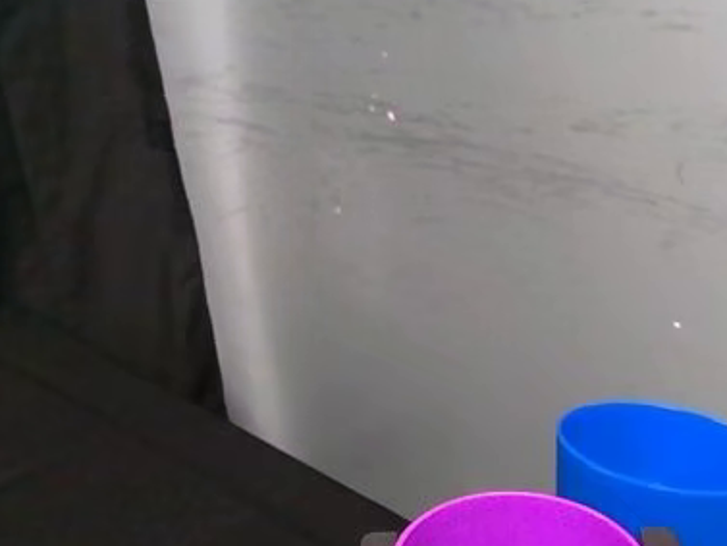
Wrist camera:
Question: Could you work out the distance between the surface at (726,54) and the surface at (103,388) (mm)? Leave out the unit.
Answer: 547

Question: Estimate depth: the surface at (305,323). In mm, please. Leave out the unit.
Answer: 979

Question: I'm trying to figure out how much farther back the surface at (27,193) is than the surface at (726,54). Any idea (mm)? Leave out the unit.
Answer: 327

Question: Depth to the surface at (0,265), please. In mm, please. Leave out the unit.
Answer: 852

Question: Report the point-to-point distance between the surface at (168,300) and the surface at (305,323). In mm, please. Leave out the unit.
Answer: 166

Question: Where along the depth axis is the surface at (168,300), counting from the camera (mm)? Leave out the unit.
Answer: 945

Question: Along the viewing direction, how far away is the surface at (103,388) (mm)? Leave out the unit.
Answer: 640

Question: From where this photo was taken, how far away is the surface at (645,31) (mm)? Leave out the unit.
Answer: 568

